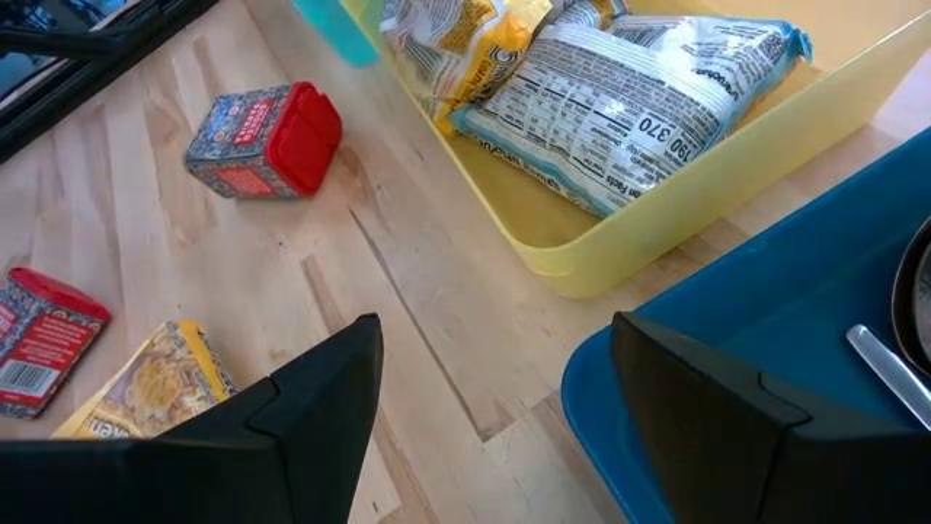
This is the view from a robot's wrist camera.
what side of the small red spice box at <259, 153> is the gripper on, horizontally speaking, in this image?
right
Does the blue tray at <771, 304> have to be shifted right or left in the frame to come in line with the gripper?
left
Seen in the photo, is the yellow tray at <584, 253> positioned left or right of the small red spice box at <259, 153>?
right
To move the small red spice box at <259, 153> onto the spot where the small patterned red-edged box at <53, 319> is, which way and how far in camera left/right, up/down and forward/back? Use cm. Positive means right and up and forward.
(-14.3, -10.2, +2.0)
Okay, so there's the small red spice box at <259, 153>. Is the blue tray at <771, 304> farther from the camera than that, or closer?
closer
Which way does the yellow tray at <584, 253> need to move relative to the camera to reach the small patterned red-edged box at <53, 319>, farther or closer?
farther
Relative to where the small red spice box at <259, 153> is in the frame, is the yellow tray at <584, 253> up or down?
down
